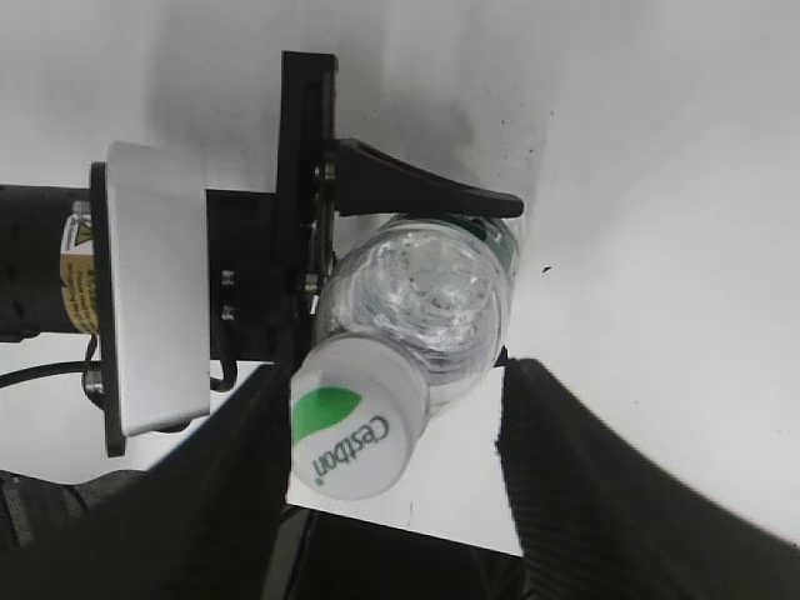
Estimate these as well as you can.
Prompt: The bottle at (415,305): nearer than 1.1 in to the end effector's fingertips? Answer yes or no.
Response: No.

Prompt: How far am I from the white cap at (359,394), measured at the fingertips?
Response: 9 mm.

